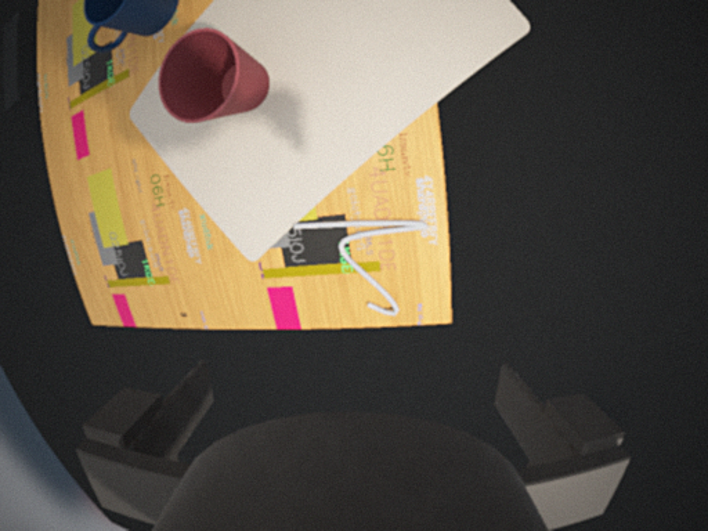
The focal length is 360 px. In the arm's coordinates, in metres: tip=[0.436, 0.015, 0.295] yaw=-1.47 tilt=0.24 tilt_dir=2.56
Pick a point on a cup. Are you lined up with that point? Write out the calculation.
Cup: at (210, 78)
Where the gripper would land: (396, 214)
Error right in the picture ~ -0.199 m
Error up in the picture ~ 0.153 m
Picture right, in the arm's axes = (cos(yaw), sin(yaw)) = (cos(-1.47), sin(-1.47)) = (0.101, -0.995)
Picture up, in the arm's axes = (-sin(yaw), cos(yaw)) = (0.995, 0.101)
Move = error right * picture right + error up * picture up = -0.199 * (0.101, -0.995) + 0.153 * (0.995, 0.101) = (0.132, 0.213) m
Goal = tip + move = (0.436, 0.015) + (0.132, 0.213) = (0.568, 0.228) m
Length of the move = sqrt(0.132**2 + 0.213**2) = 0.251 m
Lined up (within 0.02 m)? 0.251 >= 0.02, so no
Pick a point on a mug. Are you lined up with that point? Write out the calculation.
Mug: at (127, 18)
Where the gripper would land: (396, 214)
Error right in the picture ~ -0.291 m
Error up in the picture ~ 0.239 m
Picture right, in the arm's axes = (cos(yaw), sin(yaw)) = (cos(-1.47), sin(-1.47)) = (0.101, -0.995)
Picture up, in the arm's axes = (-sin(yaw), cos(yaw)) = (0.995, 0.101)
Move = error right * picture right + error up * picture up = -0.291 * (0.101, -0.995) + 0.239 * (0.995, 0.101) = (0.208, 0.314) m
Goal = tip + move = (0.436, 0.015) + (0.208, 0.314) = (0.644, 0.329) m
Length of the move = sqrt(0.208**2 + 0.314**2) = 0.377 m
Lined up (within 0.02 m)? 0.377 >= 0.02, so no
